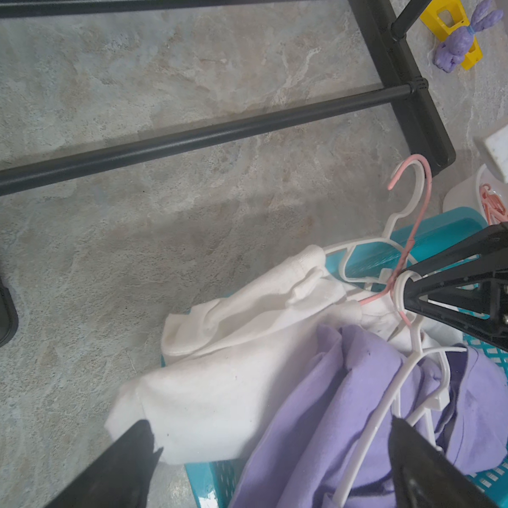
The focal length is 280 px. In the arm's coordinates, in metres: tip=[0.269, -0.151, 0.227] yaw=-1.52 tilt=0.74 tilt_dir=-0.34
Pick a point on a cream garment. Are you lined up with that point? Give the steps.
Cream garment: pixel (238, 350)
Spot straight below the gripper: (229, 385)
Error right in the picture ≈ 0.005 m
Error up in the picture ≈ 0.019 m
Picture right, in the arm's axes = (cos(yaw), sin(yaw)) = (cos(-1.52), sin(-1.52)) = (0.051, -0.999)
Picture up, in the arm's axes = (-sin(yaw), cos(yaw)) = (0.999, 0.051)
Move = error right · picture right + error up · picture up = 0.005 · (0.051, -0.999) + 0.019 · (0.999, 0.051) = (0.019, -0.004) m
Target = tip + move = (0.269, -0.151) + (0.019, -0.004) = (0.288, -0.155) m
Distance to move = √(0.019² + (-0.004)²) = 0.019 m
Lined up (within 0.02 m)? 0.019 < 0.02, so yes
